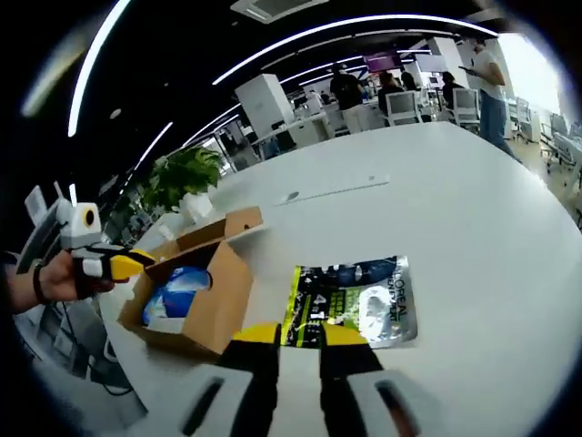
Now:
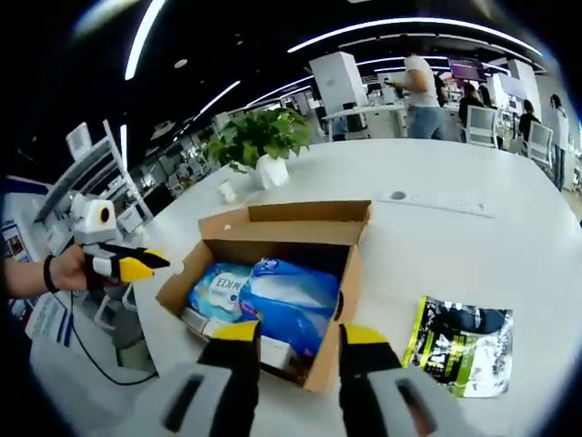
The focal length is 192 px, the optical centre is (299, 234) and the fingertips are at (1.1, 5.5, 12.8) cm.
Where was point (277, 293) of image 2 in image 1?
[181, 287]
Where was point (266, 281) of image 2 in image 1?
[176, 282]
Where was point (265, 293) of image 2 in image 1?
[175, 289]
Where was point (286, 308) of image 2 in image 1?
[185, 294]
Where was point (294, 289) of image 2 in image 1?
[191, 281]
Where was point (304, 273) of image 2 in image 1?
[197, 270]
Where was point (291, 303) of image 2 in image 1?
[188, 291]
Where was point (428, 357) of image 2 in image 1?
[307, 316]
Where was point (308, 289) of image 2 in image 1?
[199, 279]
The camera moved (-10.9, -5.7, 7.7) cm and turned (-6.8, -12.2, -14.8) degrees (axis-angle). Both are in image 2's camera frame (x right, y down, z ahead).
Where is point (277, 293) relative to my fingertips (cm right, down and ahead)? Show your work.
In image 1: (181, 287)
Lens distortion: significant, but it mostly cancels in the depth
Corrected for the turn = (181, 287) rotated by (6.8, 12.2, 14.8) degrees = (227, 236)
Shift in y = 236 - 293 = -57 px
Pixels from centre = 236 - 234 = 2 px
Depth = (focal length * move down - pixels from centre * move ahead) / shift = (192 * (-5.7) - 2 * 7.7) / (-57) = (-1094.4 - 15.4) / (-57) = -1109.8 / (-57) = 19.5 cm
Right of the camera ≈ -2.3 cm
Down from the camera ≈ 6.2 cm
From the fingertips = (right, down, depth) - fingertips = (-2.3, 6.2, 19.5) - (1.1, 5.5, 12.8) = (-3.4, 0.7, 6.7) cm
If I closed now, would that point be between the fingertips? no
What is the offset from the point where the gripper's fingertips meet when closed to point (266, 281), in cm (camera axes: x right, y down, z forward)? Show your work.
In image 1: (176, 282)
Lens distortion: significant, but it mostly cancels in the depth
Corrected for the turn = (176, 282) rotated by (6.8, 12.2, 14.8) degrees = (224, 231)
Shift in y = 231 - 281 = -50 px
Pixels from centre = 231 - 234 = -3 px
Depth = (focal length * move down - pixels from centre * move ahead) / shift = (192 * (-5.7) - (-3) * 7.7) / (-50) = (-1094.4 - (-23.1)) / (-50) = -1071.3 / (-50) = 21.4 cm
Right of the camera ≈ -3.7 cm
Down from the camera ≈ 5.4 cm
From the fingertips = (right, down, depth) - fingertips = (-3.7, 5.4, 21.4) - (1.1, 5.5, 12.8) = (-4.8, -0.1, 8.6) cm
If I closed now, would that point be between the fingertips? no
